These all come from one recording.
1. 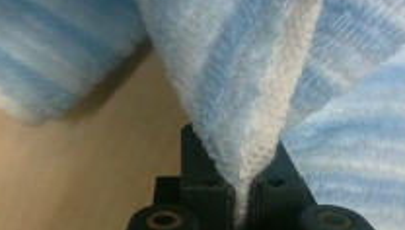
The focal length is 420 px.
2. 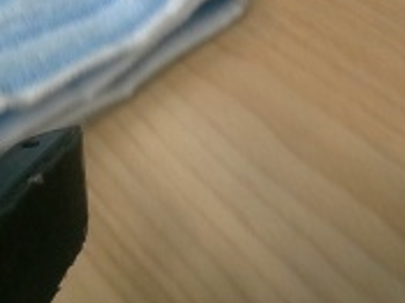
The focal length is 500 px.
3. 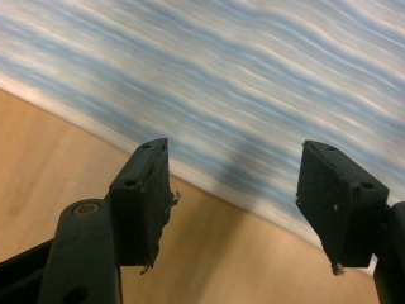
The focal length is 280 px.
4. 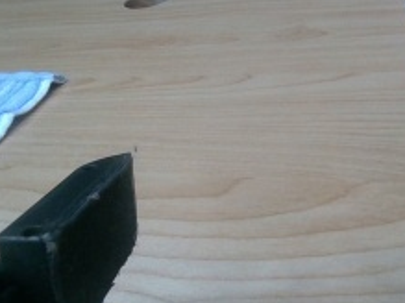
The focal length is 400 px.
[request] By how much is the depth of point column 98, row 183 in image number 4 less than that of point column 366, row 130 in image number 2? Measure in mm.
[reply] 79 millimetres.
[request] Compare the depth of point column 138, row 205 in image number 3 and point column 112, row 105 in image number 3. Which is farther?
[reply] Point column 112, row 105 in image number 3.
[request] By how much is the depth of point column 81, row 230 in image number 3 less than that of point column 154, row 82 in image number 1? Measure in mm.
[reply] 88 millimetres.
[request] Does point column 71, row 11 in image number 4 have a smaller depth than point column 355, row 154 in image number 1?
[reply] Nope.
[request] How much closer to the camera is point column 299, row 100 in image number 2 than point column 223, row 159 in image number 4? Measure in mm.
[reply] 39 millimetres.
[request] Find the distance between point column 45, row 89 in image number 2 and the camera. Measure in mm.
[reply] About 146 millimetres.
